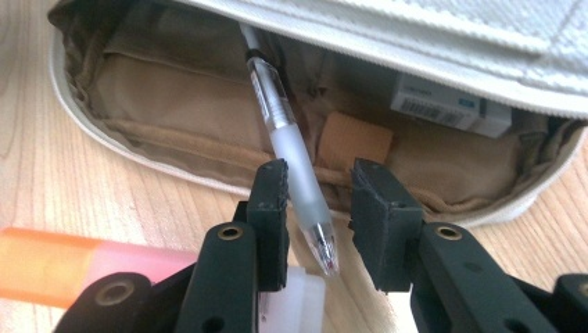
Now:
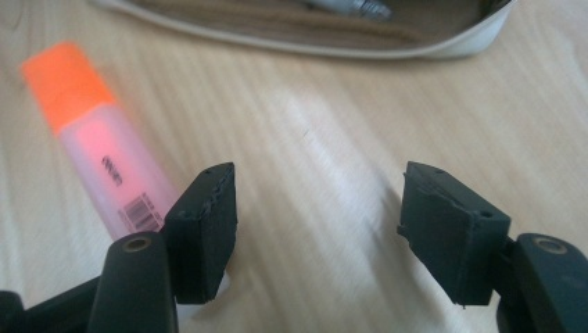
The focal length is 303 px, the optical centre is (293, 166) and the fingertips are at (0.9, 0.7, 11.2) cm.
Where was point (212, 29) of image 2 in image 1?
[199, 176]
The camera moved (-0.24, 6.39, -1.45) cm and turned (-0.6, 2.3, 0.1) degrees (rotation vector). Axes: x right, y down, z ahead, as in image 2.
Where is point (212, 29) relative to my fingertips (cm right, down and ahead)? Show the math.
Match in image 1: (199, 176)
Lens distortion: small
With the camera's turn undone = (199, 176) rotated by (0.6, -2.3, -0.1) degrees = (186, 173)
Disparity in y = 173 − 29 = 144 px
Pixels from centre = 173 − 166 = 7 px
Depth = (focal length × move down − pixels from centre × move ahead) / disparity = (303 × 6.39 − 7 × (-1.45)) / 144 = (1936.17 − (-10.15)) / 144 = 1946.32 / 144 = 13.5 cm
Right of the camera = (x − centre x) × depth / focal length = (212 − 293) × 13.5 / 303 = -3.6 cm
Down from the camera = (y − centre y) × depth / focal length = (29 − 166) × 13.5 / 303 = -6.1 cm
Offset = (right, down, depth) − fingertips = (-3.6, -6.1, 13.5) − (0.9, 0.7, 11.2) = (-4.5, -6.8, 2.3) cm
Is that point where the fingertips would close? no
